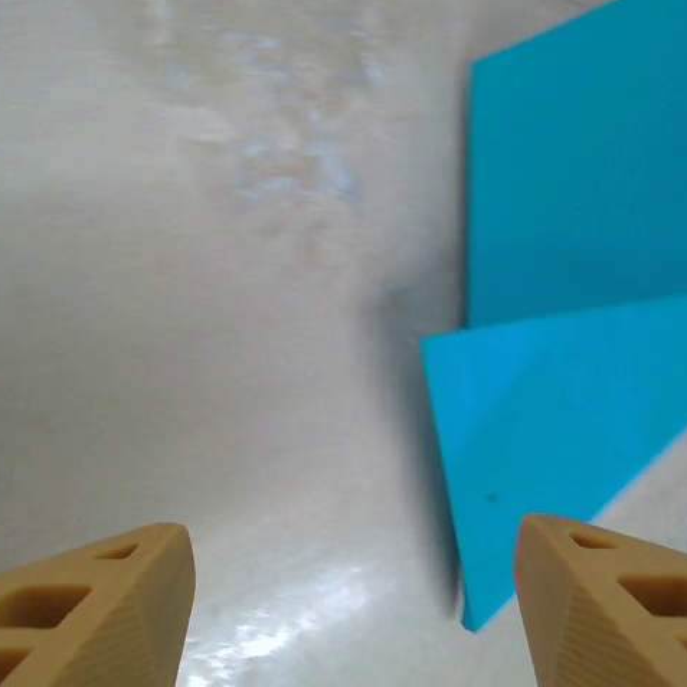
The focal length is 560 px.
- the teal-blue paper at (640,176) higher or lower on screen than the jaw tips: higher
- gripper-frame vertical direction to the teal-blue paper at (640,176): up
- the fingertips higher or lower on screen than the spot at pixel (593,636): higher
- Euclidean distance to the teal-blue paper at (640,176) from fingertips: 139 mm
